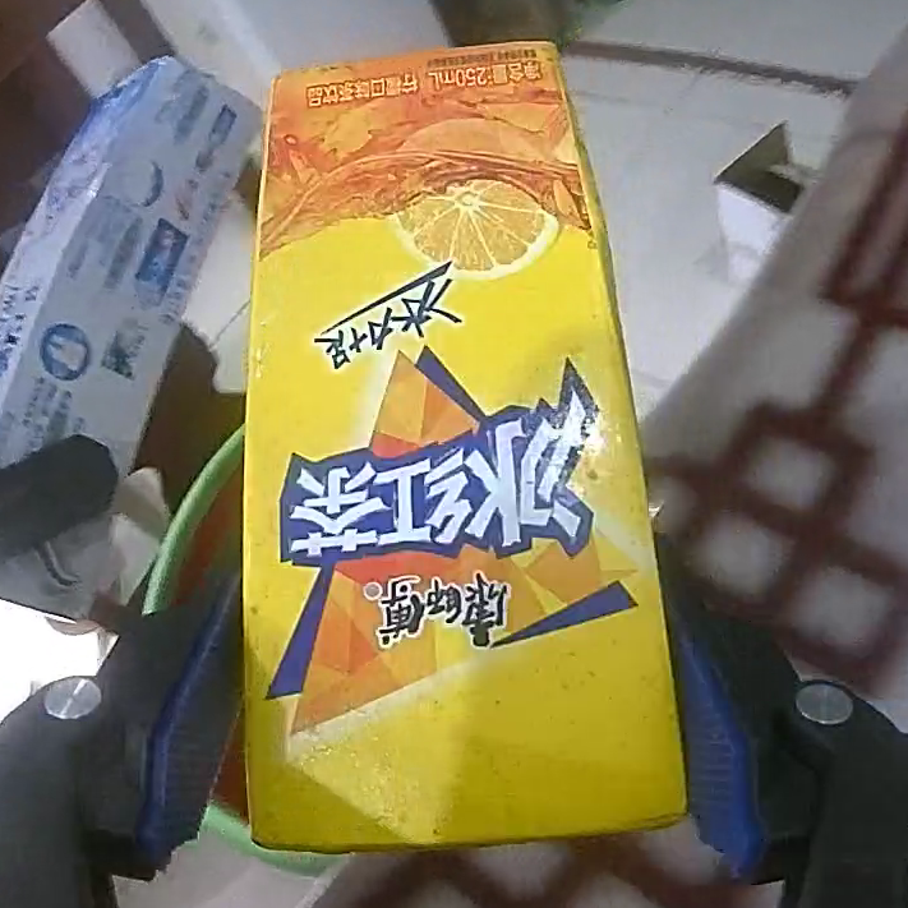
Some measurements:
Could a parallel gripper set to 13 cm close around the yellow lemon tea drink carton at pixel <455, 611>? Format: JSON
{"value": true}
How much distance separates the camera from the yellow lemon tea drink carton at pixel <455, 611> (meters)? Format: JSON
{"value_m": 0.092}
